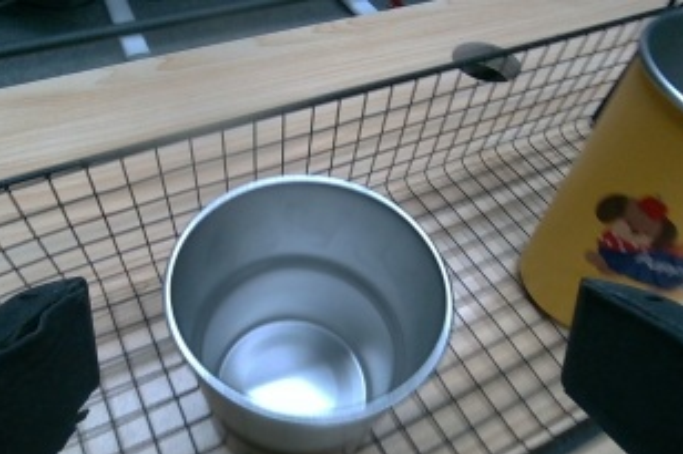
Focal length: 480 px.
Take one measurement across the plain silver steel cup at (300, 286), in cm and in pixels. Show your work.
Actual size ≈ 7.8 cm
Opposite edges: (249, 184), (369, 423)
Size in the image = √((369 − 249)² + (423 − 184)²) = 267 px
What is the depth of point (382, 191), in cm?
26.8
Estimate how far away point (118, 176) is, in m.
0.264
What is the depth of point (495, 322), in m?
0.222
